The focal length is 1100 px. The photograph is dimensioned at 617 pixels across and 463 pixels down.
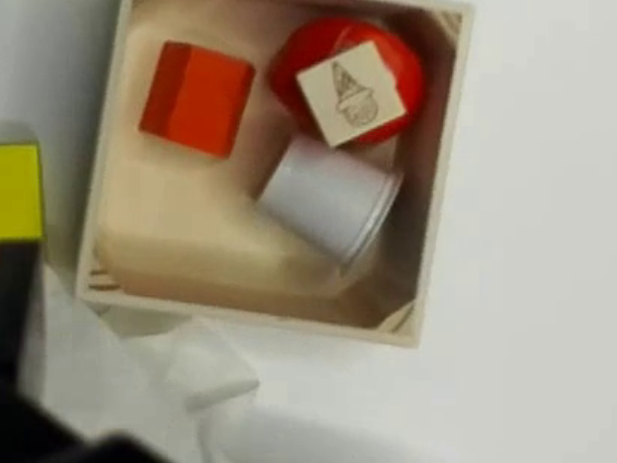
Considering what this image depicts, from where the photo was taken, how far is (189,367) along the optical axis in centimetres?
47.5

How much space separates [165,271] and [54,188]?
60 millimetres

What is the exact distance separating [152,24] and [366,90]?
0.11 meters

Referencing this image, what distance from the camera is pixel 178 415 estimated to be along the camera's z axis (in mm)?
467

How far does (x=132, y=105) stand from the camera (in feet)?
1.50

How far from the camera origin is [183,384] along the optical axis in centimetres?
47.5

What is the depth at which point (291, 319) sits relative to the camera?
1.421 ft

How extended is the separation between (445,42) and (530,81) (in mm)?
79

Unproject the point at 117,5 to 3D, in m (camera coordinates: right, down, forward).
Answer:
(-0.078, -0.092, 0.438)

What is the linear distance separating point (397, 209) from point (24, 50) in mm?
170

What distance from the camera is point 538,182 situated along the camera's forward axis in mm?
508

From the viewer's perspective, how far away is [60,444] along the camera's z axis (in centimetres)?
10.0

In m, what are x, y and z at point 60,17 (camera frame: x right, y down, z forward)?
(-0.105, -0.091, 0.452)

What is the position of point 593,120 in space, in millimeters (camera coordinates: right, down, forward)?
(123, -50, 510)

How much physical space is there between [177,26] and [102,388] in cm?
15.5

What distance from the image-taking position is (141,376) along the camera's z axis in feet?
1.52

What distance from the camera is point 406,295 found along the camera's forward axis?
44.6 centimetres

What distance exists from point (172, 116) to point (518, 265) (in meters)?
0.17
